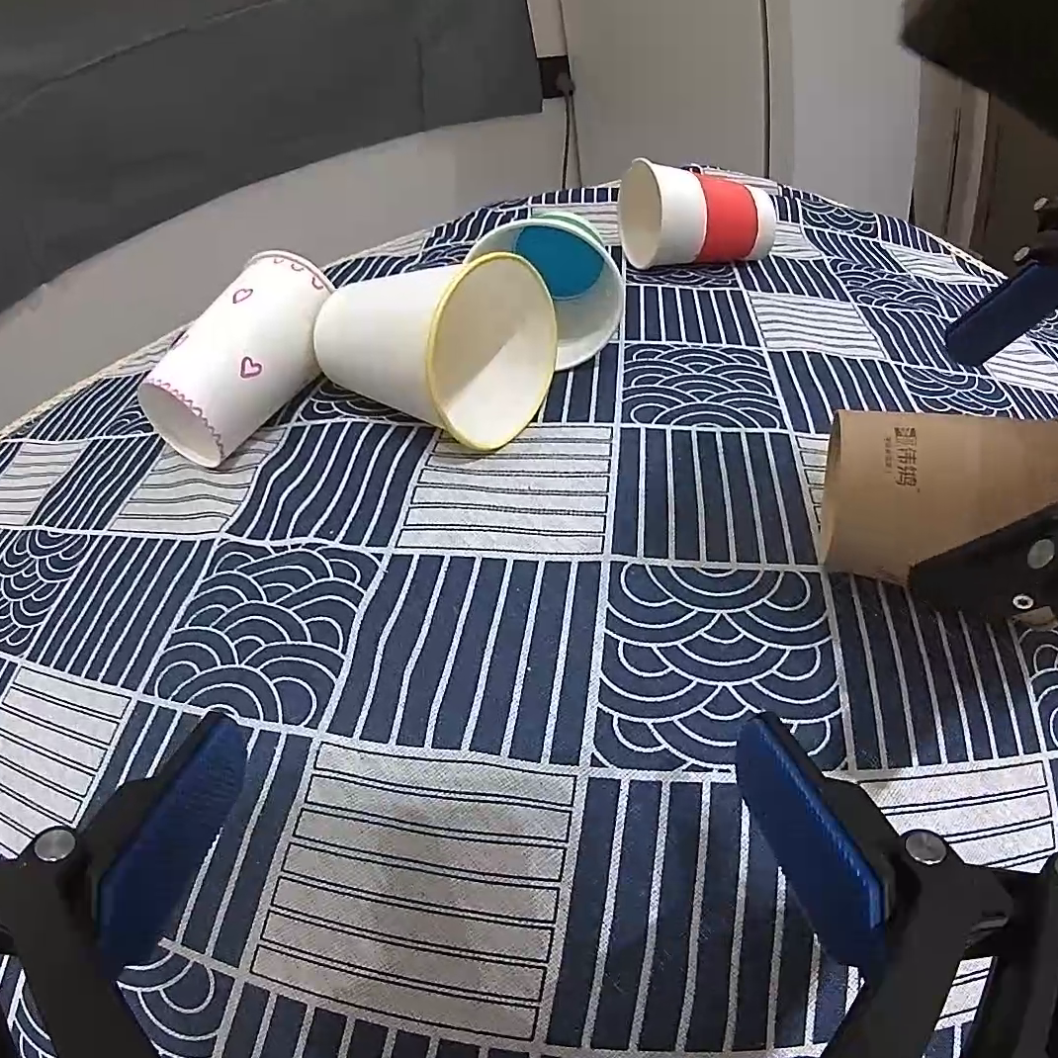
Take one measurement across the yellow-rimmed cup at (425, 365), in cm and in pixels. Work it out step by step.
Real size ≈ 9.5 cm
Edge pixels: (341, 384), (555, 338)
Size in pixels = √((555 − 341)² + (384 − 338)²) = 219 px
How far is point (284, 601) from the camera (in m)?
0.203
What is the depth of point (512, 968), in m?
0.116
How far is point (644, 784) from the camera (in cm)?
14.5
